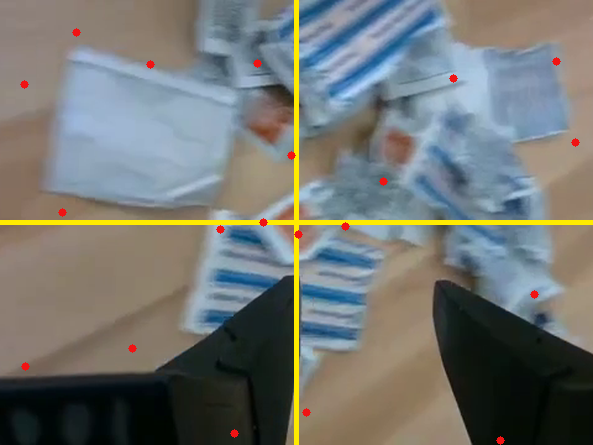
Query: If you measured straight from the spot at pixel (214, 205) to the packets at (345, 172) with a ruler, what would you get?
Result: 6.5 centimetres
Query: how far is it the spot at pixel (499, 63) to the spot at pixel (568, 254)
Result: 14.1 centimetres
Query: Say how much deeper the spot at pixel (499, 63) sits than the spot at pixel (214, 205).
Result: 4.1 centimetres
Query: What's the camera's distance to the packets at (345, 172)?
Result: 19.8 centimetres
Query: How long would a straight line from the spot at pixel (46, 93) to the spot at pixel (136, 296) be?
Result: 8.5 centimetres
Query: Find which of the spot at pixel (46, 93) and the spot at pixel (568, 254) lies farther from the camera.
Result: The spot at pixel (568, 254)
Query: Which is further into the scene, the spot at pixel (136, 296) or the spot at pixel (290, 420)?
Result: The spot at pixel (290, 420)
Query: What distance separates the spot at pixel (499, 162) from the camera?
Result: 21.7 centimetres
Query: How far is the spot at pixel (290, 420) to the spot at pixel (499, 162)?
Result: 18.0 centimetres
